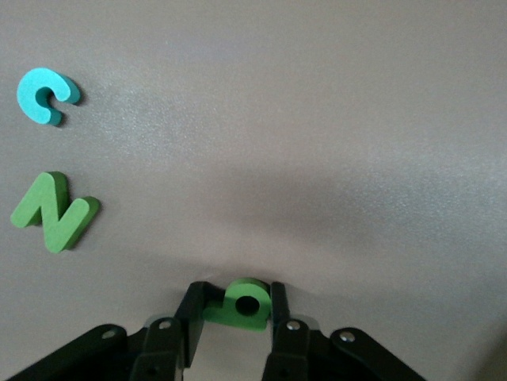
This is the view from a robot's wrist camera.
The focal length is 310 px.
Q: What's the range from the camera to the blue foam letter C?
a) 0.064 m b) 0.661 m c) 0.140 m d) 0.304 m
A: c) 0.140 m
